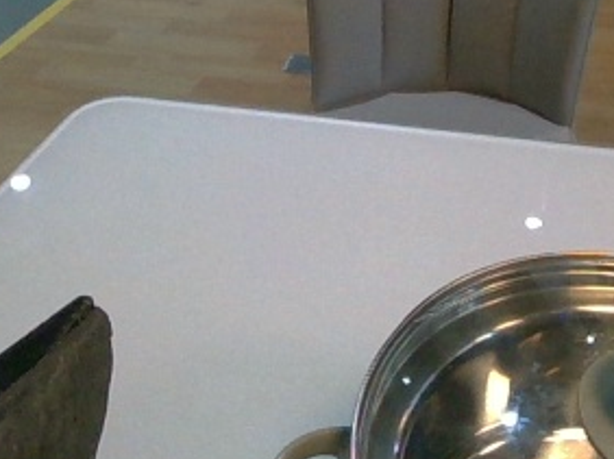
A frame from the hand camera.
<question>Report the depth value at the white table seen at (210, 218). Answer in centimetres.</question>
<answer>74 cm</answer>
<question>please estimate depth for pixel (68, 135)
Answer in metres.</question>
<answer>0.85 m</answer>
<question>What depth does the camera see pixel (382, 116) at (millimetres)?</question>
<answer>1462 mm</answer>
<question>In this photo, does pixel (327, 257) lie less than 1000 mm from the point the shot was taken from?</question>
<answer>yes</answer>
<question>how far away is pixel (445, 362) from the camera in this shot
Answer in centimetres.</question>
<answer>39 cm</answer>
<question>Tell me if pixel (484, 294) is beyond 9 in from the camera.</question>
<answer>yes</answer>
